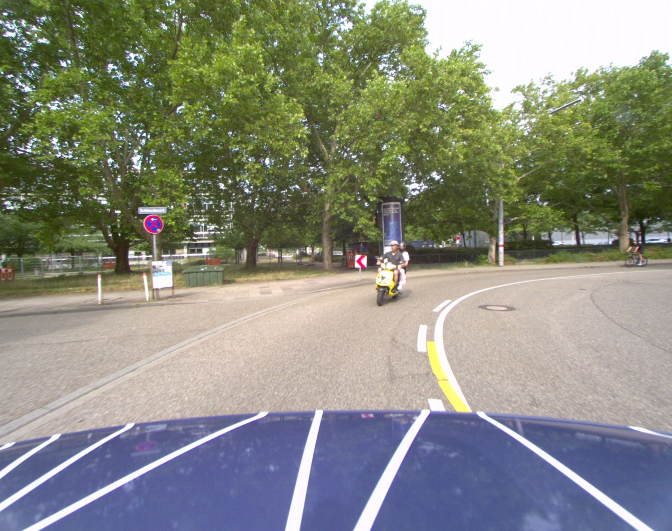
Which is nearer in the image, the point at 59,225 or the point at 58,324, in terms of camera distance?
the point at 58,324

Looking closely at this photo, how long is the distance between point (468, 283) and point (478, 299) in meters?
4.39

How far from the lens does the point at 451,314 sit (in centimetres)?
779

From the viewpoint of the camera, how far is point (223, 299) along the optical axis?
34.7ft

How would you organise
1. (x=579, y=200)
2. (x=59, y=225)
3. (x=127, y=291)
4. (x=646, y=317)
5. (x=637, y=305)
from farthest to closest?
(x=579, y=200), (x=59, y=225), (x=127, y=291), (x=637, y=305), (x=646, y=317)

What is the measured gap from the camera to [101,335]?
6377mm

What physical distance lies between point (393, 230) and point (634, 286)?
390 inches

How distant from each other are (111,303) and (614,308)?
47.6 ft

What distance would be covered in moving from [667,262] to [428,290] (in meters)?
21.7

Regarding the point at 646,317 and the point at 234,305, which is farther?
the point at 234,305

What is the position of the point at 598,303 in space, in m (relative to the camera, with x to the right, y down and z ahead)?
(6.96, 0.99, 8.81)

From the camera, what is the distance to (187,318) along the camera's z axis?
25.8 feet

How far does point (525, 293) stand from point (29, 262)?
207 feet

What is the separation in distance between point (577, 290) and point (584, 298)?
71.9 inches

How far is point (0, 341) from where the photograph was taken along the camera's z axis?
6120 mm

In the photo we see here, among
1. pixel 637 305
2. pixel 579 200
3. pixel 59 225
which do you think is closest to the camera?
pixel 637 305

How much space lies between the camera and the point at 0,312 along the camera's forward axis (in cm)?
914

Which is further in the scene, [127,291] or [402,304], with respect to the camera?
[127,291]

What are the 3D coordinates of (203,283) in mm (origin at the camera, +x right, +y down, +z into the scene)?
(-5724, 782, 13231)

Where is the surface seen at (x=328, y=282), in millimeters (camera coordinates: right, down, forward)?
(-368, 753, 14175)

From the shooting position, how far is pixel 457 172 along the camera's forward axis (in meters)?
20.1

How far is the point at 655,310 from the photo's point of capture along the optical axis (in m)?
7.85

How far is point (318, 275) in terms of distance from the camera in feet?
57.1
